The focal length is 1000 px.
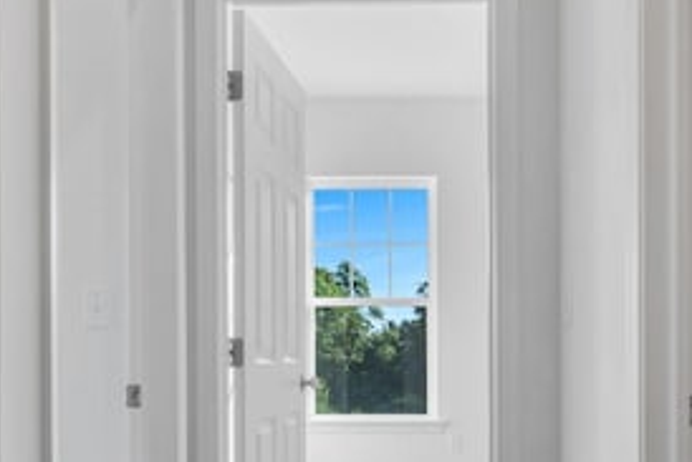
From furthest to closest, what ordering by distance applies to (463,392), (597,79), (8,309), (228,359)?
(463,392)
(228,359)
(597,79)
(8,309)

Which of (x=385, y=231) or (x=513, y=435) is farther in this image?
(x=385, y=231)

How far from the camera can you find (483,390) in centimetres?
630

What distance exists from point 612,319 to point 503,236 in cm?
66

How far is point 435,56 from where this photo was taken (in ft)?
17.9

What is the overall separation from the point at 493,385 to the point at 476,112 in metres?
3.94

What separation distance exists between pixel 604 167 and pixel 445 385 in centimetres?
428

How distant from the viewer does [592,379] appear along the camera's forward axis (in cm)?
228

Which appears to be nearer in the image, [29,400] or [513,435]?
[29,400]

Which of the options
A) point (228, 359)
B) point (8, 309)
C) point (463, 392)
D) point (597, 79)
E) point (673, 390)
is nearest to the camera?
point (8, 309)

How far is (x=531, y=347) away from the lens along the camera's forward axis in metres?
2.69

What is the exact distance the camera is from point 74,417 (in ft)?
8.42

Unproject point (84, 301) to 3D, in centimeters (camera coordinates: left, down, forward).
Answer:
(68, 19, 260)

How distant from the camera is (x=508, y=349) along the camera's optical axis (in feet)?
8.82

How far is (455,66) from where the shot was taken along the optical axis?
5676mm

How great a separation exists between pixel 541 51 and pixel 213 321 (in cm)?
115

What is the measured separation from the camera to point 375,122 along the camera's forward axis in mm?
6495

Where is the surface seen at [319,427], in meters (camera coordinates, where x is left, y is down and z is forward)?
(0.17, 1.27, 6.30)

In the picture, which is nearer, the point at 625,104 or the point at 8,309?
the point at 8,309

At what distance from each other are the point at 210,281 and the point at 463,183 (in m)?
3.93

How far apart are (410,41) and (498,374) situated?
282cm

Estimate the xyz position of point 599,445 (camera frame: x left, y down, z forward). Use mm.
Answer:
(-568, 480, 2182)

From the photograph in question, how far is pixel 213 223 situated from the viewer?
2.72m
